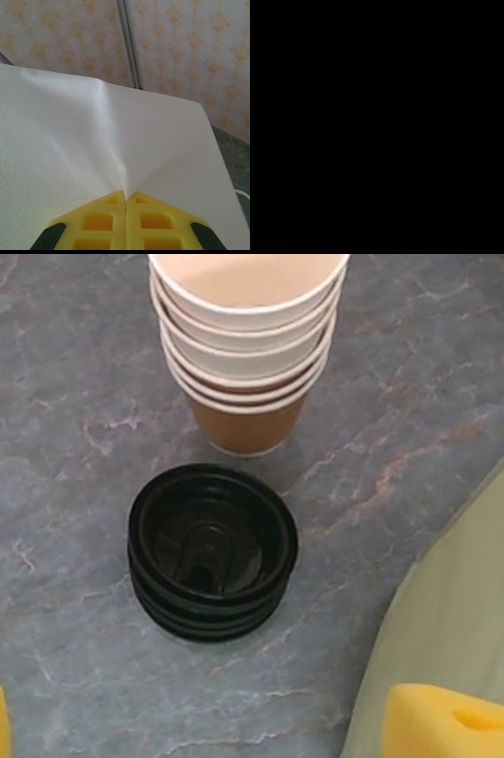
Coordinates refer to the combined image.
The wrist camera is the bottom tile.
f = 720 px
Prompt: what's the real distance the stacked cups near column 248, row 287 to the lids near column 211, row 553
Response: 140 mm.

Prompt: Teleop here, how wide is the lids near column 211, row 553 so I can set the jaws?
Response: 88 mm.

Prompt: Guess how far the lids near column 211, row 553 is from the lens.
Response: 384 mm.

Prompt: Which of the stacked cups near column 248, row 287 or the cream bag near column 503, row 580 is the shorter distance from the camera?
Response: The cream bag.

